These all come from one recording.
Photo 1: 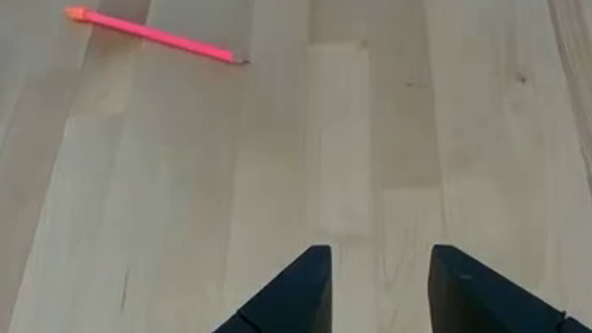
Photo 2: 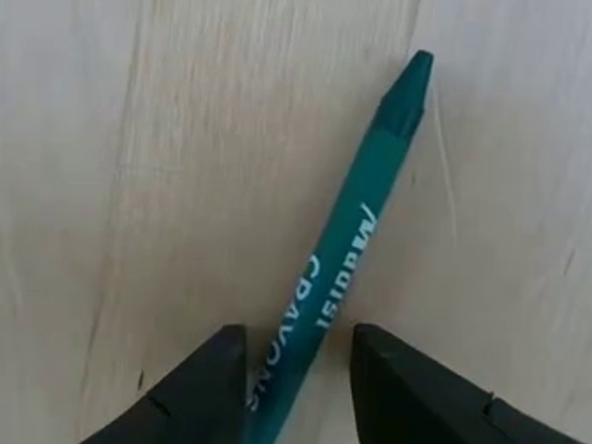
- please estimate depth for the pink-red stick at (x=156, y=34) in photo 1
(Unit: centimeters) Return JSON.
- {"answer_cm": 47.0}
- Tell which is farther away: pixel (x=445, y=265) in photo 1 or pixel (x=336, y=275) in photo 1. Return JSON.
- {"answer": "pixel (x=336, y=275) in photo 1"}
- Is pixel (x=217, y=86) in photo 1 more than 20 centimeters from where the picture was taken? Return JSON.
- {"answer": true}
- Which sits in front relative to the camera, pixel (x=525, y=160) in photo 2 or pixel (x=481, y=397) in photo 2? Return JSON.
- {"answer": "pixel (x=481, y=397) in photo 2"}
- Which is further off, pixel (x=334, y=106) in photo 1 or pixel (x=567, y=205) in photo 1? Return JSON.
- {"answer": "pixel (x=334, y=106) in photo 1"}
